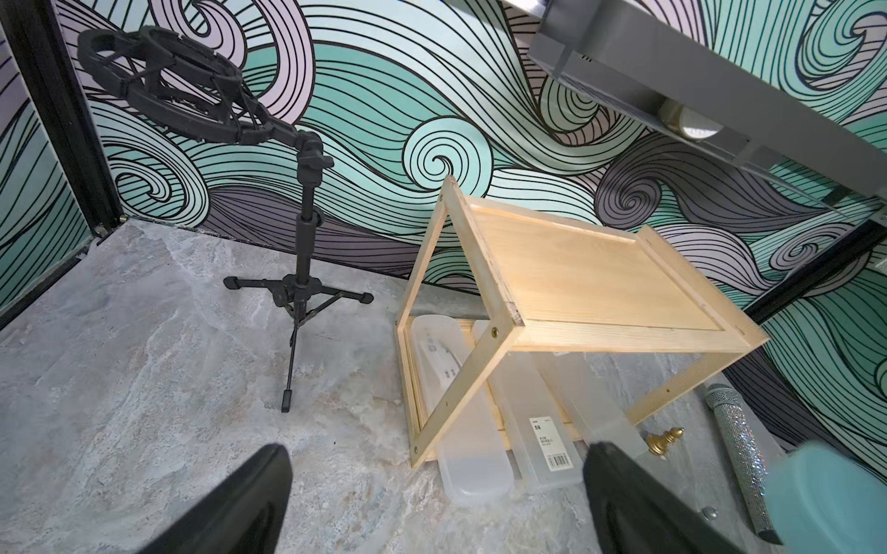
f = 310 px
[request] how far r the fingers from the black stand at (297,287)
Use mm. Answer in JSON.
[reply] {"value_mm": 303}
